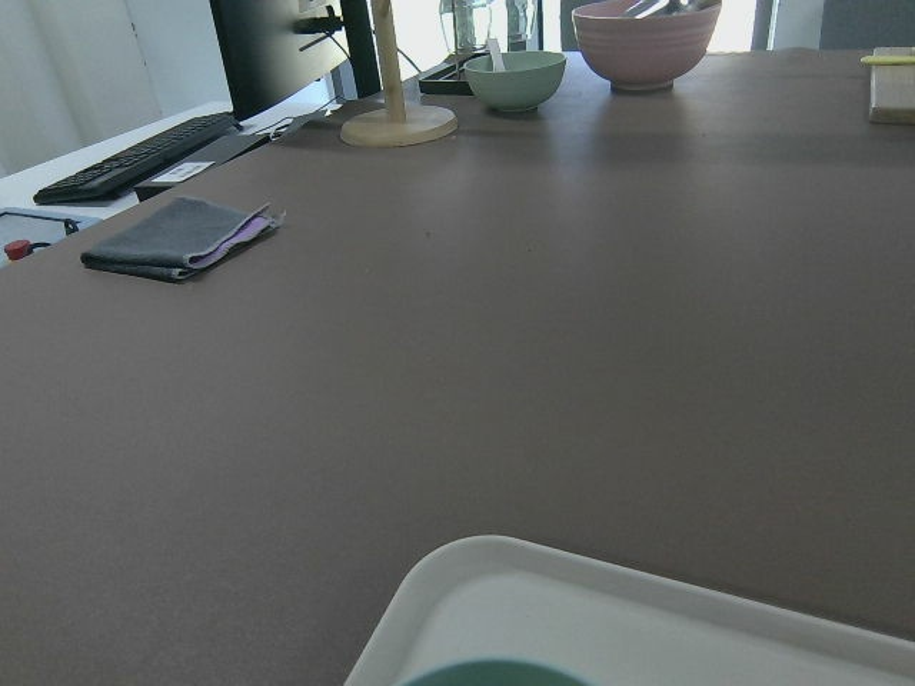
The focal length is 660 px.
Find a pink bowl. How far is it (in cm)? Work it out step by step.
Pixel: (636, 53)
Edge pixels: (579, 45), (706, 45)
Apparent size = 706 - 579 = 127 px
Actual size ≈ 16.2 cm
Distance = focal length × actual size / apparent size = 660 × 16.2 / 127 = 84.2 cm
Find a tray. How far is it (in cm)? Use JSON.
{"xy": [488, 596], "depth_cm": 25.2}
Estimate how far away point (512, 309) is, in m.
0.437
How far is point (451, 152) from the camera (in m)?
0.746
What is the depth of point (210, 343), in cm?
43.8
